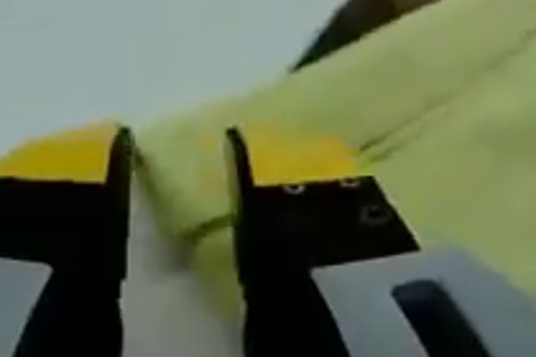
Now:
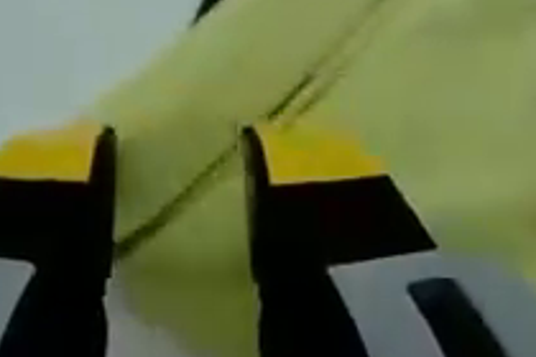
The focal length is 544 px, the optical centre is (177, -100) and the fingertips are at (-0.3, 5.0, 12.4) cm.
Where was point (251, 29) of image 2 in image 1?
[332, 93]
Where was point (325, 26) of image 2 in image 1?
[391, 110]
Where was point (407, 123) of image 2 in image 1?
[440, 203]
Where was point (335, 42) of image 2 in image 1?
[394, 125]
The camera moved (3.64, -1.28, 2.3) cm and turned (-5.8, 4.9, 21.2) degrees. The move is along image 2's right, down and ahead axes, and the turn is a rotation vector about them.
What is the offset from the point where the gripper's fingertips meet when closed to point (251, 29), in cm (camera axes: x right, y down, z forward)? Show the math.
Same point in image 1: (332, 93)
Lens distortion: too large to triangulate
Depth by eye ≈ 15.1 cm
Right of the camera = (x - centre x) × depth / focal length = (251 - 177) × 15.1 / 544 = 2.1 cm
Down from the camera = (y - centre y) × depth / focal length = (29 - (-100)) × 15.1 / 544 = 3.6 cm
From the fingertips = (right, down, depth) - fingertips = (2.1, 3.6, 15.1) - (-0.3, 5.0, 12.4) = (2.4, -1.4, 2.7) cm
Between the fingers? no
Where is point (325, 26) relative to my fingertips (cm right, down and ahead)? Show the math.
Same point in image 1: (391, 110)
Lens distortion: too large to triangulate
Depth by eye ≈ 15.5 cm
Right of the camera ≈ 4.4 cm
Down from the camera ≈ 3.8 cm
From the fingertips = (right, down, depth) - fingertips = (4.4, 3.8, 15.5) - (-0.3, 5.0, 12.4) = (4.7, -1.2, 3.1) cm
Between the fingers? no
